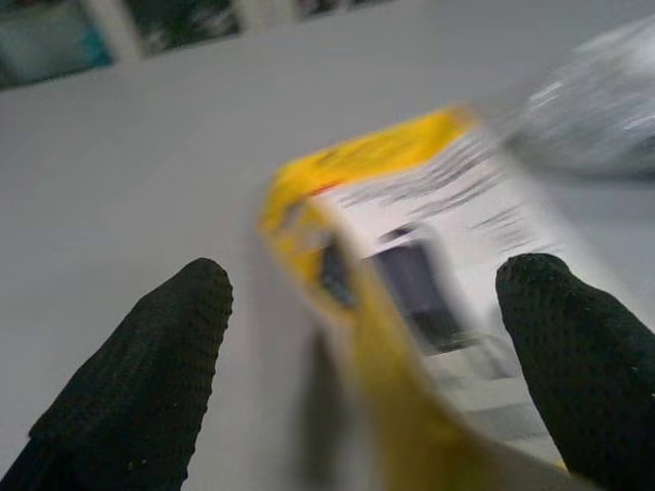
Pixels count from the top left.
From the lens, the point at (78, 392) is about 59 millimetres away.
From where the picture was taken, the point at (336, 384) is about 154 millimetres away.
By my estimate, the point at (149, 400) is 62 millimetres from the camera.
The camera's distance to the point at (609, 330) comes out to 65 millimetres.
